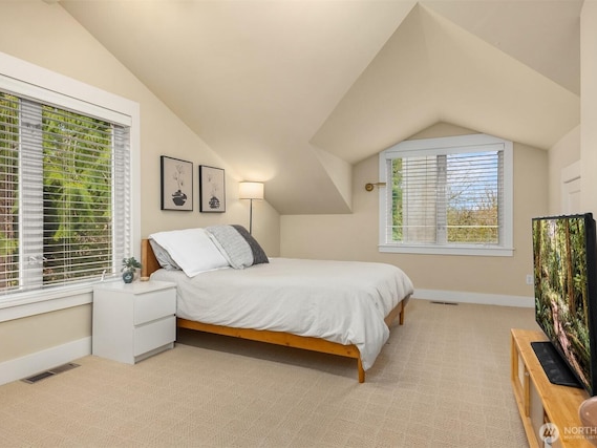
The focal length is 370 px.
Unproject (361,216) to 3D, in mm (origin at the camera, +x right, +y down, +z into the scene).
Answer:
(899, -105, 5246)

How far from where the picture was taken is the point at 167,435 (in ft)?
5.75

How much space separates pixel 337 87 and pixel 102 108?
6.33 feet

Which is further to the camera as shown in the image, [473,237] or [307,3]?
[473,237]

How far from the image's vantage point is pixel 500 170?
15.1 feet

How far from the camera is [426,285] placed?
4903 millimetres

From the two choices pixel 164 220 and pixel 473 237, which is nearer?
pixel 164 220

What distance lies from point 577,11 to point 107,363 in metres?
3.64

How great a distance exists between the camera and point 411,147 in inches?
196

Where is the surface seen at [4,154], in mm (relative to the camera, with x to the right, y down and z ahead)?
(-1930, -455, 2429)

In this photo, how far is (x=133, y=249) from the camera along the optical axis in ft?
10.7

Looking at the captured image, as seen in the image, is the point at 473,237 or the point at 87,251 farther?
the point at 473,237

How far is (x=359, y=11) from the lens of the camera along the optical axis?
248 cm

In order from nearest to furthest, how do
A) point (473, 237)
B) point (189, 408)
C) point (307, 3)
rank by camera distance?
point (189, 408), point (307, 3), point (473, 237)

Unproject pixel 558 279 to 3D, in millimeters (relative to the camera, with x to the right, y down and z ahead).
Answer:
(1100, 235, 1552)

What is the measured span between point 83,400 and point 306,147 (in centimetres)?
287

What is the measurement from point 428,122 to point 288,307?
3.29 meters

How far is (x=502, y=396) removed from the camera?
214cm

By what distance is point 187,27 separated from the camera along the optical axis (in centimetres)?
278

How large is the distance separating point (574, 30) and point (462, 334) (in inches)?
96.2

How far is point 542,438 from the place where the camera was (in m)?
1.39

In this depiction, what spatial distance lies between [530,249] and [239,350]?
3.63 m

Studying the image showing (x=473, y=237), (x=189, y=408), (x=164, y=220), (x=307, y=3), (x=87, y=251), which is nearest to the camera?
(x=189, y=408)
